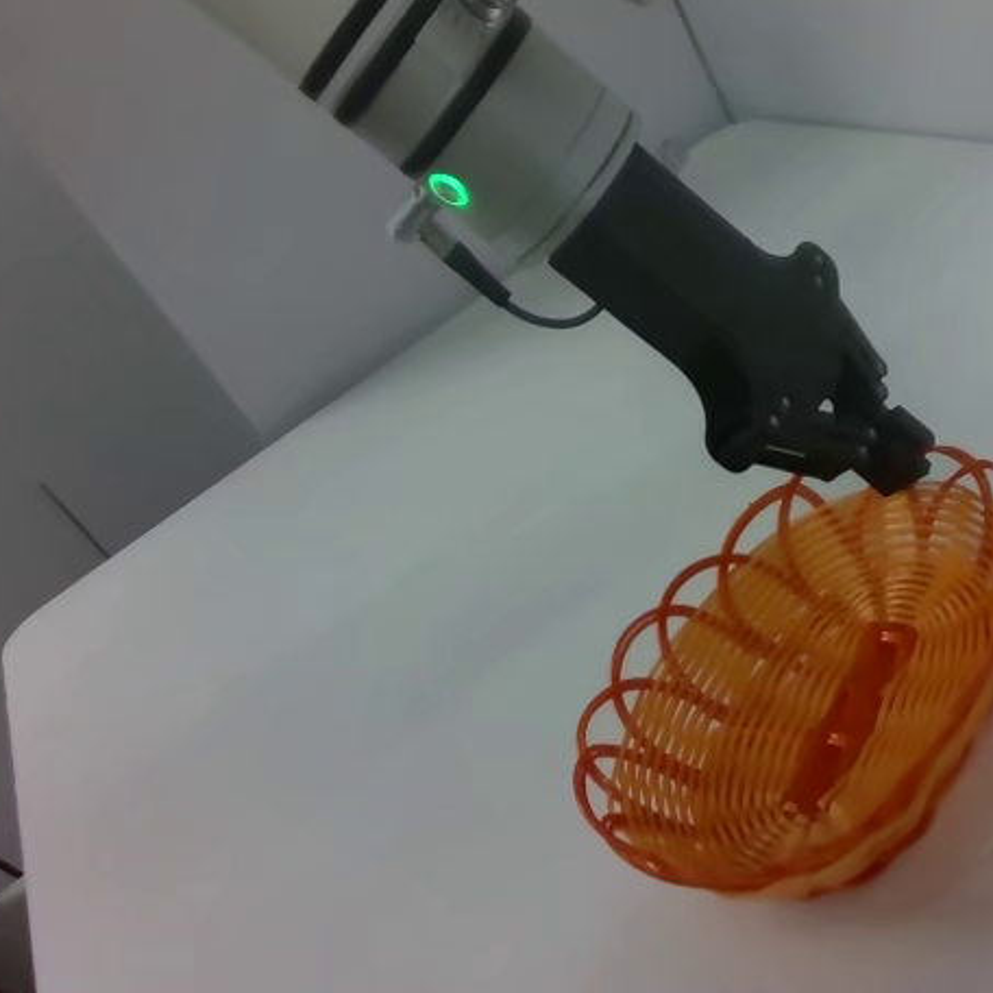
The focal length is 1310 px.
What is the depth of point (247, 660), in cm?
66.3
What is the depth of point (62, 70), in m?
0.765
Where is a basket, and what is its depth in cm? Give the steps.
Position in the image: (830, 700)
Endpoints: (687, 888), (910, 488)
Size in the image = sqrt((910 - 687)**2 + (888 - 488)**2) = 458 px
True size ~ 15.2 cm
Depth = focal length * true size / size in the image = 1310 * 15.2 / 458 = 43.5 cm
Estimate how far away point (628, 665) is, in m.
0.506
